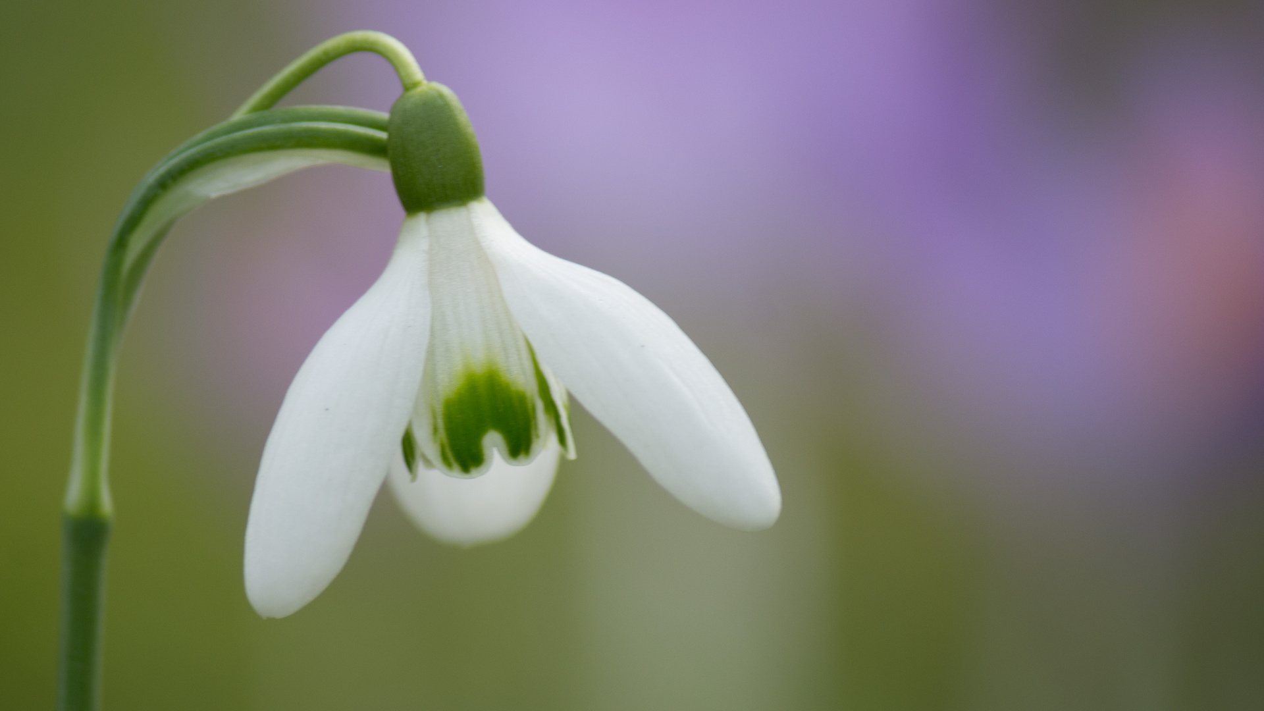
the inner petal with green mark at (478, 366) ↔ the outer white petal at (336, 436) distance (millimeters):
10
estimated depth of the inner petal with green mark at (478, 366) (millimeters):
72
the spot at (507, 480) depth value (millimeters):
95
the spot at (507, 480)–the drooping flower head at (480, 382) distance (millimeters):
24
the drooping flower head camera distance (millimeters):
73
viewer distance to the outer white petal at (336, 436) (millimeters):
66
estimated depth of the spot at (442, 374) (millimeters):
72
